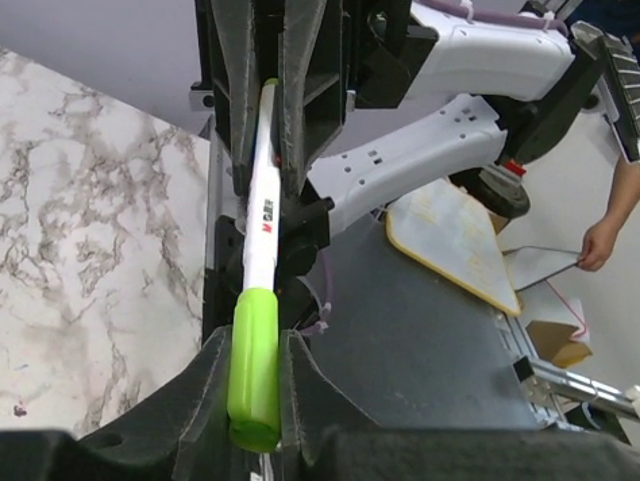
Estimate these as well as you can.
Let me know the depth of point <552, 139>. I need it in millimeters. Around 543 millimeters.
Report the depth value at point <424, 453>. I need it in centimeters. Around 3.4 centimeters.
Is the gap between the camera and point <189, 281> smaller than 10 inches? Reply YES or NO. NO.
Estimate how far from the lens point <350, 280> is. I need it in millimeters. Around 713 millimeters.
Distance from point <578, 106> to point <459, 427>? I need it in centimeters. Around 37.8 centimeters.
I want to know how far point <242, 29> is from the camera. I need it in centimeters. Around 19.7 centimeters.
